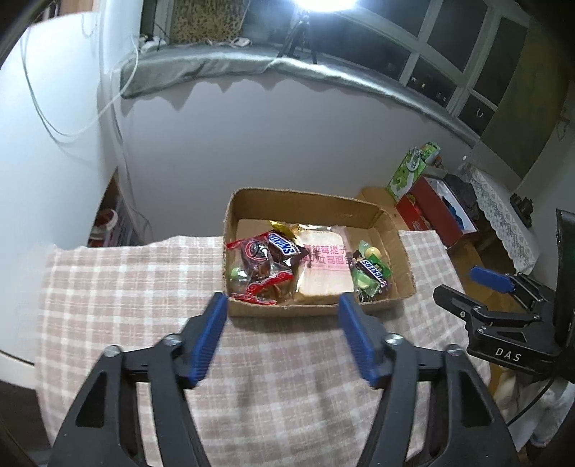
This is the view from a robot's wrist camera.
| spatial distance the surface at <218, 423> to the surface at <266, 90> | 0.70 metres |
| more distant: the surface at <327, 181> or the surface at <266, 90> | The surface at <327, 181> |
| viewer distance to the surface at <463, 266> | 0.80 metres |
| the surface at <218, 423> depth | 0.18 metres |
| the surface at <340, 389> camera range | 0.23 metres |
| the surface at <351, 326> depth | 0.09 metres |
